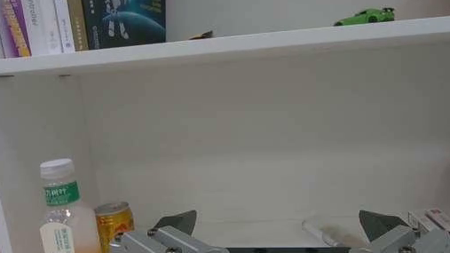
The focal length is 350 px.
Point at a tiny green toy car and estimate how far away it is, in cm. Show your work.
Position in the image: (366, 15)
Opposite edges: (345, 18), (394, 13)
Span in pixels = √((394 - 345)² + (18 - 13)²) = 49 px
Real span ≈ 6.3 cm
Distance = focal length × real span / span in pixels = 350 × 6.3 / 49 = 45.0 cm
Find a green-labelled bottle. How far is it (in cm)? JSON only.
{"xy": [64, 230], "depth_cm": 45.9}
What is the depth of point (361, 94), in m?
0.656
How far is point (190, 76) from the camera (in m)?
0.674
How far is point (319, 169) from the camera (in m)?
0.689
